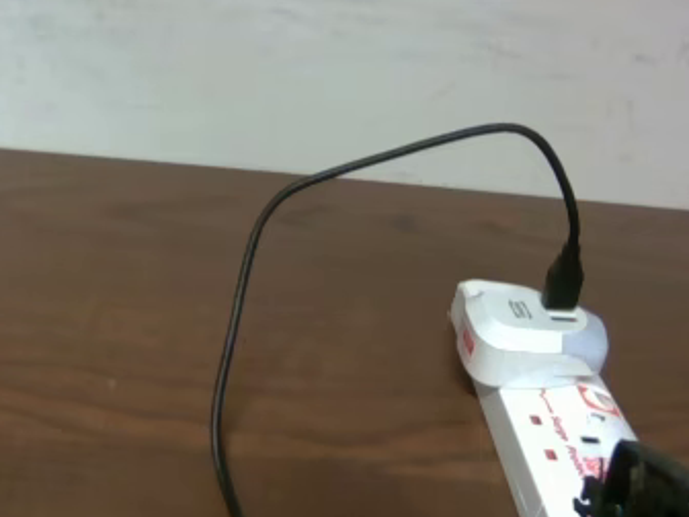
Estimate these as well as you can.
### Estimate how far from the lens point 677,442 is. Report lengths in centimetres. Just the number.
36.4

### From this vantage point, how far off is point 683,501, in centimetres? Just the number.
8.2

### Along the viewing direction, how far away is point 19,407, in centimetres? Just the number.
31.2

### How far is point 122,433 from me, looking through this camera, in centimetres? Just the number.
30.8

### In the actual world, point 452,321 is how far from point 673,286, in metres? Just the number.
0.188

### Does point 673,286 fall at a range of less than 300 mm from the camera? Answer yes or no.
no

